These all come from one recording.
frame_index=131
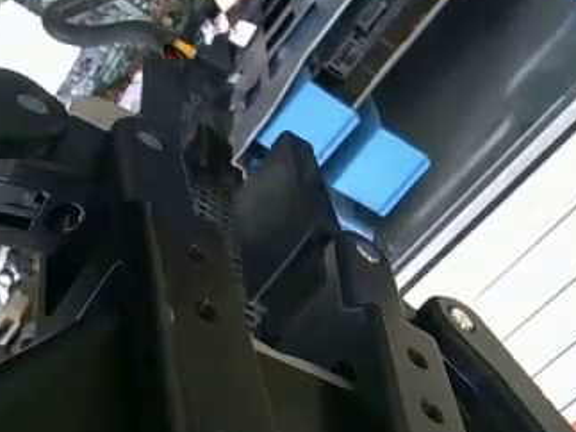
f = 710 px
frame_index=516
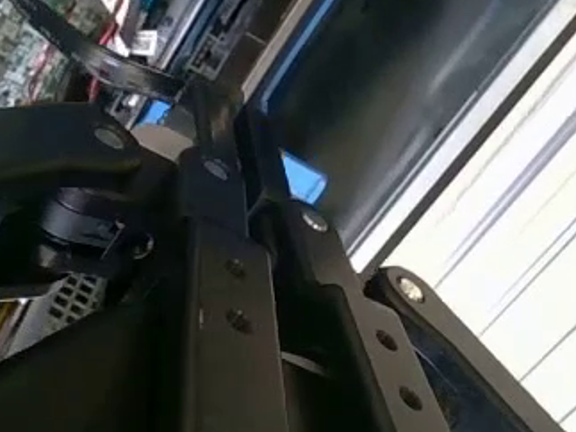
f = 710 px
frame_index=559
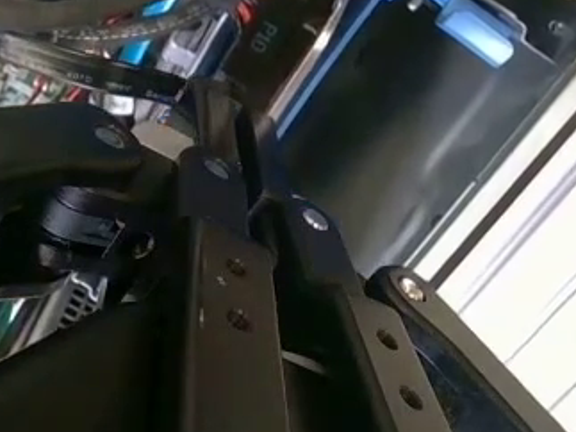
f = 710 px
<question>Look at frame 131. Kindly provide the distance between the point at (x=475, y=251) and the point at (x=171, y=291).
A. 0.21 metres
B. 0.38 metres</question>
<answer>B</answer>
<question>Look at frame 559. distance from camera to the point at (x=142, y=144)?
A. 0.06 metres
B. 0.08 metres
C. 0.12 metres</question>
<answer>C</answer>
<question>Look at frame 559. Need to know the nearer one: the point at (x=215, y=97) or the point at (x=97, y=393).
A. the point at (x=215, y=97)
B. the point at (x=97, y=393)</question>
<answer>B</answer>
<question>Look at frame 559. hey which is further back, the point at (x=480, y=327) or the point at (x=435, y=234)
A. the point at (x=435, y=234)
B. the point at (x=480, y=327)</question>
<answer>B</answer>
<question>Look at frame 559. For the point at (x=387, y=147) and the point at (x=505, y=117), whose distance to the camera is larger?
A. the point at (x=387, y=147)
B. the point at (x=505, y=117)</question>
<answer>A</answer>
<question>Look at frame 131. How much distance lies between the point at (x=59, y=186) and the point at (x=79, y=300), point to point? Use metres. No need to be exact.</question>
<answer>0.02 metres</answer>
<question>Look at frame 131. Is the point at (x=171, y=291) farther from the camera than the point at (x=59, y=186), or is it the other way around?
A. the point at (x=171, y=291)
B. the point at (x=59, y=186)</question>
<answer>B</answer>
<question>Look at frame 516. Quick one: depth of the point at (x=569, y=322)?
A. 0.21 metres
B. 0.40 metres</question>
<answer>B</answer>
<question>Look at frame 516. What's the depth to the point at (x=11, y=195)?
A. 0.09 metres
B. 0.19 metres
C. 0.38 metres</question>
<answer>A</answer>
